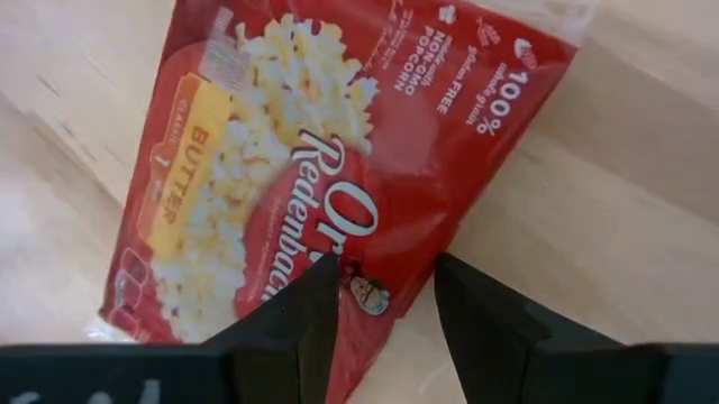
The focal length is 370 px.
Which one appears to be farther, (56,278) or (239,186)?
(56,278)

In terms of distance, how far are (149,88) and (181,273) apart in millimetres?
77

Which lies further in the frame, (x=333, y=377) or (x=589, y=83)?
(x=333, y=377)

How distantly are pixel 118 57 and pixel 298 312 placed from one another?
0.476 feet

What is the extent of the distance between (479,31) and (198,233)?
104 mm

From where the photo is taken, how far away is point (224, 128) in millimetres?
111

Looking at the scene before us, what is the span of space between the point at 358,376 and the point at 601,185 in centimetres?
9.1

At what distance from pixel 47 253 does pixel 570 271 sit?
9.13 inches

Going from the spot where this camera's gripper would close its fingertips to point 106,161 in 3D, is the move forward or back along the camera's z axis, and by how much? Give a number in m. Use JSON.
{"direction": "forward", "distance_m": 0.050}

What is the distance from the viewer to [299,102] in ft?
0.332

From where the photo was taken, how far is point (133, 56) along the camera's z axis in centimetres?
14.7

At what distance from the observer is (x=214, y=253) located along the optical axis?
12.2 centimetres

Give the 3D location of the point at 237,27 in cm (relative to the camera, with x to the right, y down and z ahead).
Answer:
(-3.4, -5.1, 10.4)

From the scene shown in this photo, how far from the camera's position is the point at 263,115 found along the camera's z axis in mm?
106

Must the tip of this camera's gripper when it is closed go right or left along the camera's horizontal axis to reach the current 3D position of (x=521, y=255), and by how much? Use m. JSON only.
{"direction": "right", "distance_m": 0.038}

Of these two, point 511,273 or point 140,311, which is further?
point 140,311

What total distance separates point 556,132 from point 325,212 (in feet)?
0.224

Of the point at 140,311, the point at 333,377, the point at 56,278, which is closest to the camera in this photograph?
the point at 333,377

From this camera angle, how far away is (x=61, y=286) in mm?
181

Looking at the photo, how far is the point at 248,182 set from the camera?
0.112 meters

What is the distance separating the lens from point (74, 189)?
16.9 centimetres

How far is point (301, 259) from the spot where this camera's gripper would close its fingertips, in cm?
2.7

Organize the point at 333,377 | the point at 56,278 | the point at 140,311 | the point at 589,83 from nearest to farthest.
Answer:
the point at 589,83
the point at 333,377
the point at 140,311
the point at 56,278

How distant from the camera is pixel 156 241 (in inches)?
5.13

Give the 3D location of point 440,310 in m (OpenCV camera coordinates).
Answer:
(0.023, 0.029, 0.098)

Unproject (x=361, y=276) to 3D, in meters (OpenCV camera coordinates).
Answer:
(0.001, 0.021, 0.104)

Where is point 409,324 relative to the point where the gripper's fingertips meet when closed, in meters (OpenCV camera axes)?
(0.007, 0.022, 0.013)
